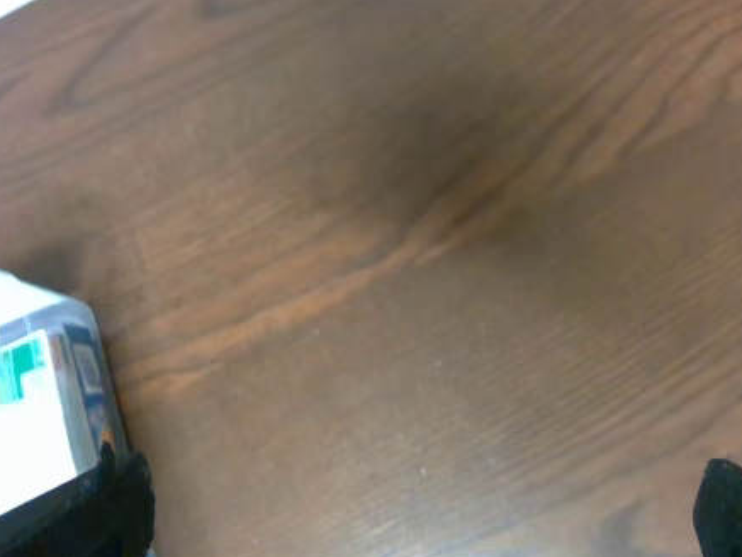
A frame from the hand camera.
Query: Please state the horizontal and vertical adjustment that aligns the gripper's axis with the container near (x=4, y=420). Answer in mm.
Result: The alignment correction needed for the container near (x=4, y=420) in the gripper frame is 238 mm left and 119 mm down.
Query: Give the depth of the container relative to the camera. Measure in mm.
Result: The photo places the container at a depth of 308 mm.
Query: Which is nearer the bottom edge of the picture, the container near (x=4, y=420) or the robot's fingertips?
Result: The robot's fingertips are nearer the bottom of the picture than the container near (x=4, y=420).
